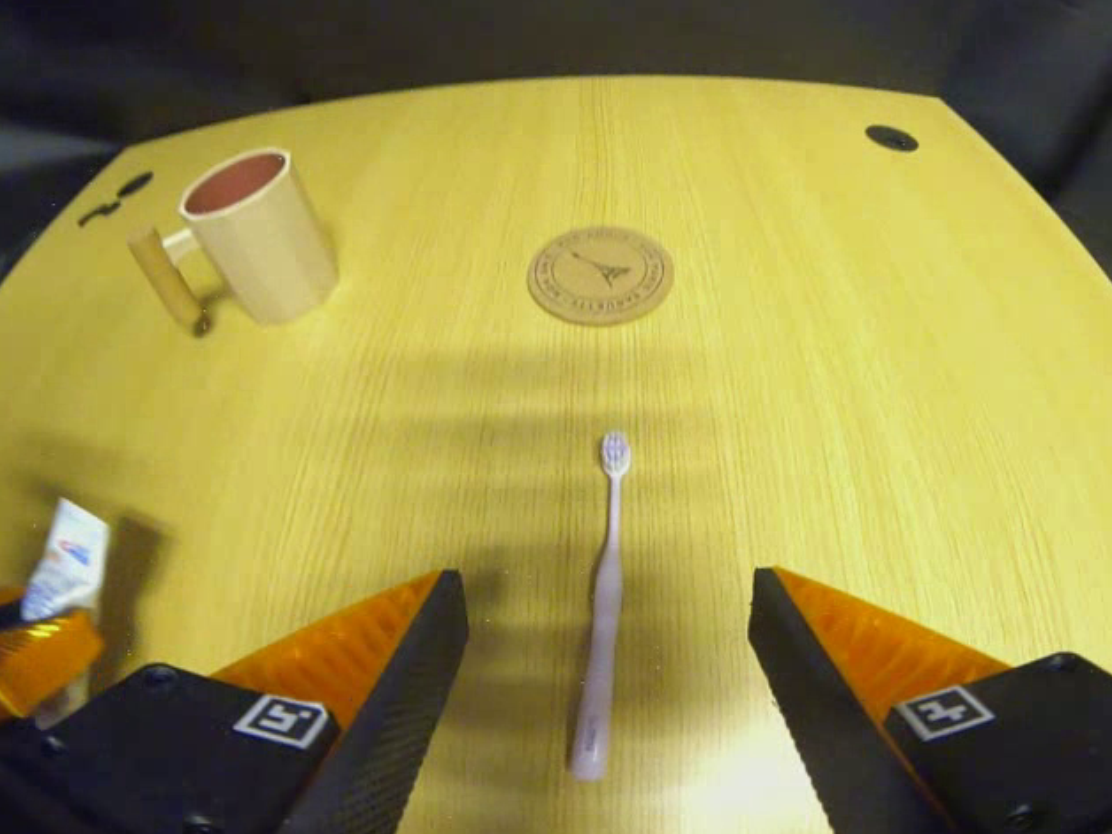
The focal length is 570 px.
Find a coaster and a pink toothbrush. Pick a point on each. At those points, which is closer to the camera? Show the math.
Coaster: pixel (601, 275), depth ≈ 36.3 cm
Pink toothbrush: pixel (602, 602), depth ≈ 21.7 cm
Comparison: 21.7 < 36.3
Answer: pink toothbrush
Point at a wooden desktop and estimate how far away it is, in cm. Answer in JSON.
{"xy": [898, 390], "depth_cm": 28.8}
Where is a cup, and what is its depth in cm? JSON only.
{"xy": [261, 234], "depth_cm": 29.3}
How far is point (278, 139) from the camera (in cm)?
52.6
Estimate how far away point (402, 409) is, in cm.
29.8
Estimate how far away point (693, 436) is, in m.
0.280
